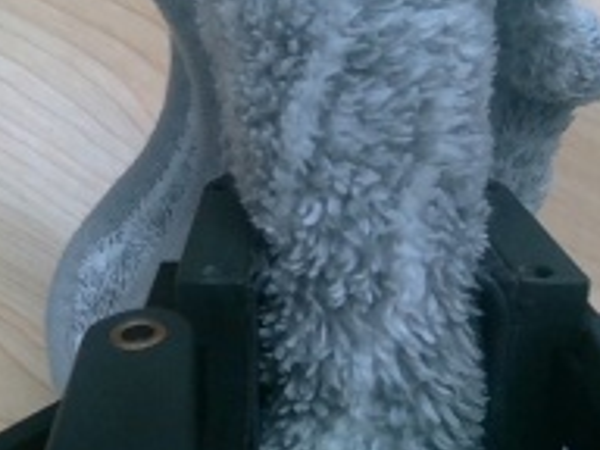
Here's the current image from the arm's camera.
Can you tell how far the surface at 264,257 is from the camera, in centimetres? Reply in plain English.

The depth of the surface at 264,257 is 7.9 centimetres.

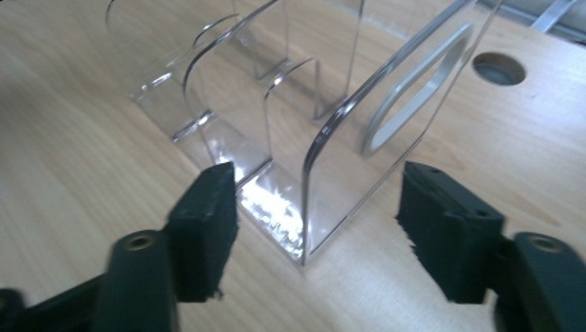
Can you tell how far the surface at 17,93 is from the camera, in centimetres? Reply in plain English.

The depth of the surface at 17,93 is 30.8 centimetres.

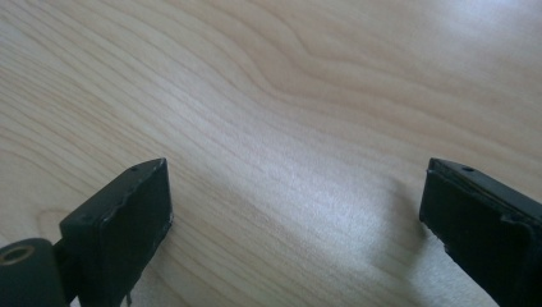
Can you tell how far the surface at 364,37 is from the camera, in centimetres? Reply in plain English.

The depth of the surface at 364,37 is 13.3 centimetres.

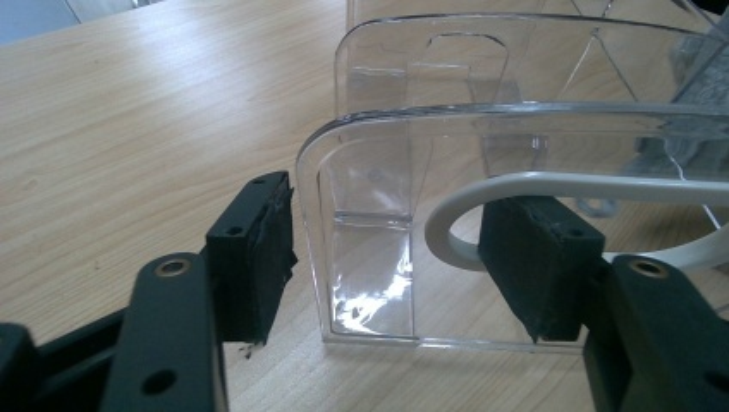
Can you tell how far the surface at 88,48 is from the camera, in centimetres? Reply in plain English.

The depth of the surface at 88,48 is 34.0 centimetres.

